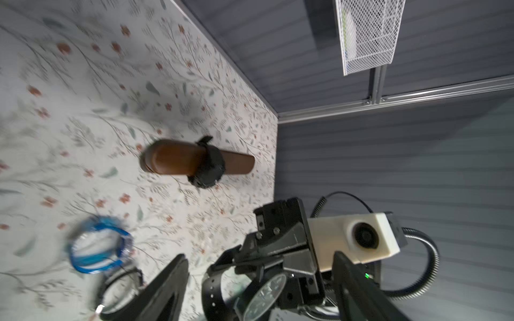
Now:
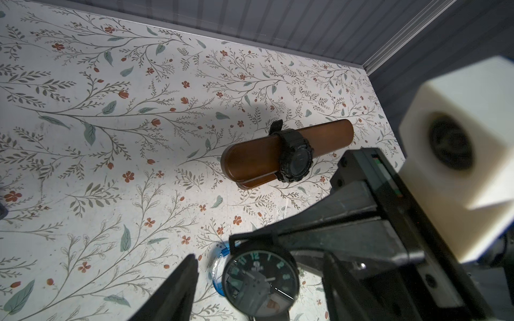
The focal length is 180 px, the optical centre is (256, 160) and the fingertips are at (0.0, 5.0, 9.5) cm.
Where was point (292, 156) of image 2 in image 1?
[209, 170]
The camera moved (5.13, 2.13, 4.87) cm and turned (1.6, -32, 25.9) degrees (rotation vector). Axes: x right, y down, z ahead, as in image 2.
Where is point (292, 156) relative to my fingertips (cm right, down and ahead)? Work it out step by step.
In image 1: (209, 170)
Lens distortion: small
With the camera's turn undone = (209, 170) rotated by (-1.6, 32, -25.9) degrees = (320, 172)
Parallax in x = 320 - 292 = 28 px
Pixels from centre = 320 - 256 = 64 px
Depth = (focal length · move right - pixels from centre · move ahead) / parallax = (180 · 5.13 - 64 · 4.87) / 28 = (923.4 - 311.68) / 28 = 611.72 / 28 = 21.8 cm
Right of the camera = (x - centre x) · depth / focal length = (292 - 256) · 21.8 / 180 = 4.4 cm
Down from the camera = (y - centre y) · depth / focal length = (156 - 160) · 21.8 / 180 = -0.5 cm
Offset = (right, down, depth) - fingertips = (4.4, -0.5, 21.8) - (0.0, 5.0, 9.5) = (4.4, -5.5, 12.3) cm
Between the fingers? no
